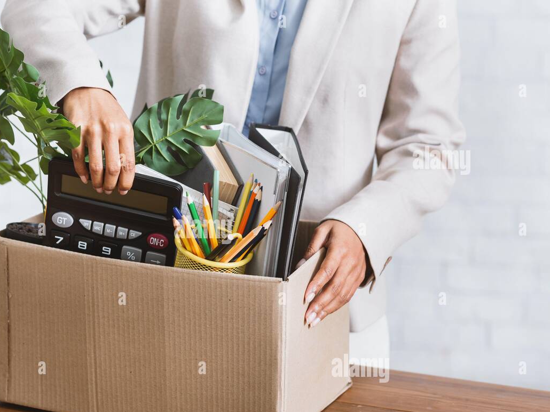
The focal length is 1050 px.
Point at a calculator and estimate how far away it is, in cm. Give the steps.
Pixel: (112, 217)
Opposite edges: (47, 204), (173, 229)
Size in pixels = √((173 - 47)² + (229 - 204)²) = 128 px
Actual size ≈ 15.2 cm
Distance = focal length · actual size / size in pixels = 1050 · 15.2 / 128 = 124.7 cm
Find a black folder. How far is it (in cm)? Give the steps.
Pixel: (292, 191)
Opposite edges: (278, 126), (286, 278)
Size in pixels = √((286 - 278)² + (278 - 126)²) = 152 px
Actual size ≈ 17.5 cm
Distance = focal length · actual size / size in pixels = 1050 · 17.5 / 152 = 120.9 cm
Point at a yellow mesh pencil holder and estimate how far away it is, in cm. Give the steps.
Pixel: (207, 264)
Opposite edges: (177, 255), (245, 267)
Size in pixels = √((245 - 177)² + (267 - 255)²) = 69 px
Actual size ≈ 7.9 cm
Distance = focal length · actual size / size in pixels = 1050 · 7.9 / 69 = 120.2 cm
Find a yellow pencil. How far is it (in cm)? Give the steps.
Pixel: (242, 202)
Opposite edges: (233, 233), (251, 173)
Size in pixels = √((251 - 233)² + (233 - 173)²) = 63 px
Actual size ≈ 7.2 cm
Distance = focal length · actual size / size in pixels = 1050 · 7.2 / 63 = 120.0 cm
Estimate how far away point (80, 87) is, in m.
1.290
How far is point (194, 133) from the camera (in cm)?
127.5
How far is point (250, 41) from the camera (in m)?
1.486
